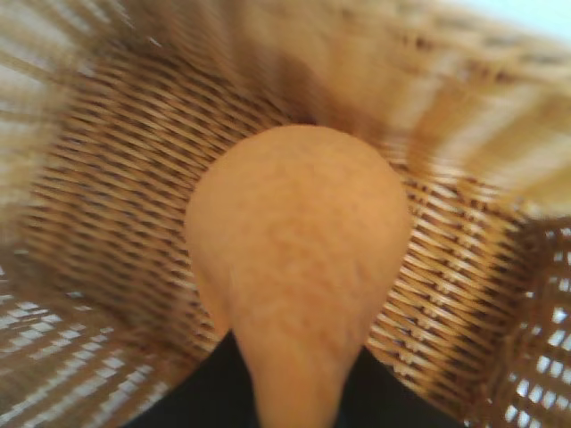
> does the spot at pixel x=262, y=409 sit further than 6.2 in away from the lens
no
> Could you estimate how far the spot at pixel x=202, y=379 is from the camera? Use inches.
about 3.0 in
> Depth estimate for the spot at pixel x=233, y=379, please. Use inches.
about 3.0 in
